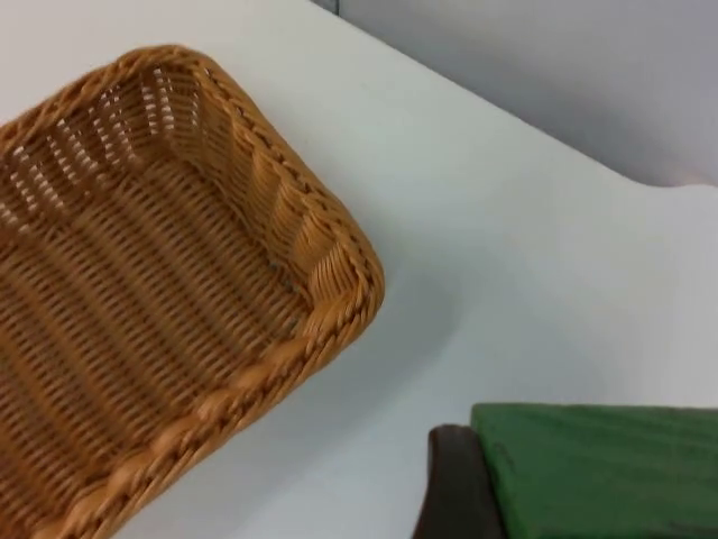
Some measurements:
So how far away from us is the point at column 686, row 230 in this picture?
~42.8 cm
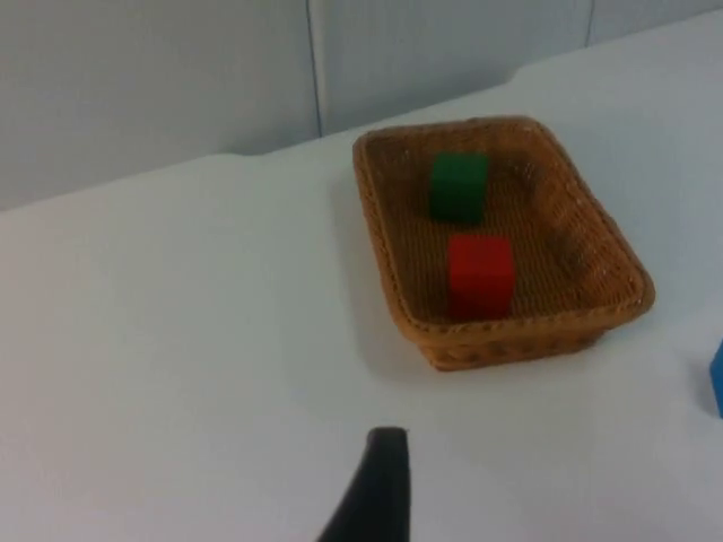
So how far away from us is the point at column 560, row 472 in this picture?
~47.5 cm
